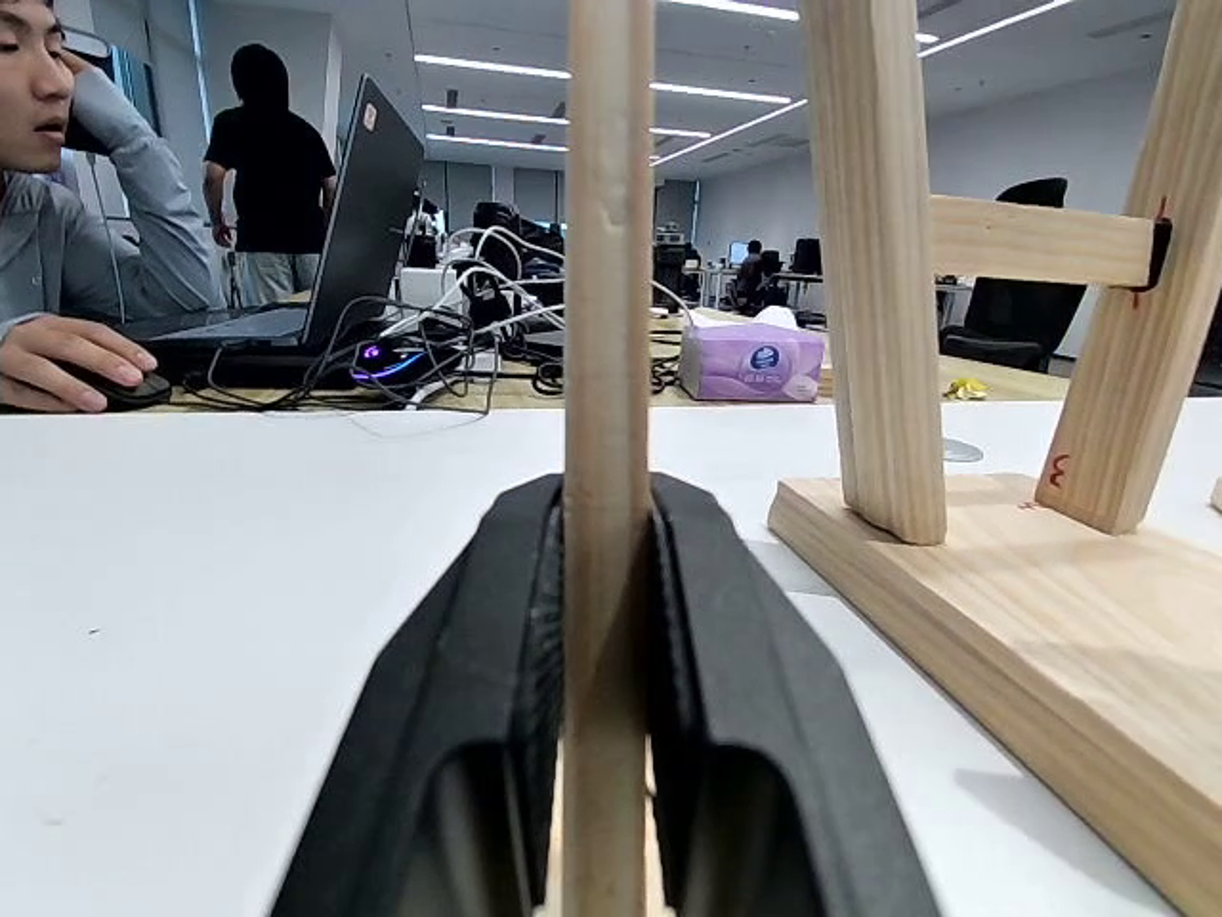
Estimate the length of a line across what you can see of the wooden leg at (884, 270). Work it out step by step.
Physical size ≈ 3.5 cm
Opposite edges: (828, 275), (933, 267)
Size in pixels = √((933 − 828)² + (275 − 267)²) = 105 px
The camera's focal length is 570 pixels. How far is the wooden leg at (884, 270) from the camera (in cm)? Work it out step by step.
Distance from the camera = focal length × physical size / size in pixels = 570 × 3.5 / 105 = 19.0 cm
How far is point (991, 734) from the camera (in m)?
0.161
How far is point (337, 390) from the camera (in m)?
0.518
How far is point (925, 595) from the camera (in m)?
0.188
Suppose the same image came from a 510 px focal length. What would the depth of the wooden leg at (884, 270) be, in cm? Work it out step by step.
Distance from the camera = focal length × physical size / size in pixels = 510 × 3.5 / 105 = 17.0 cm
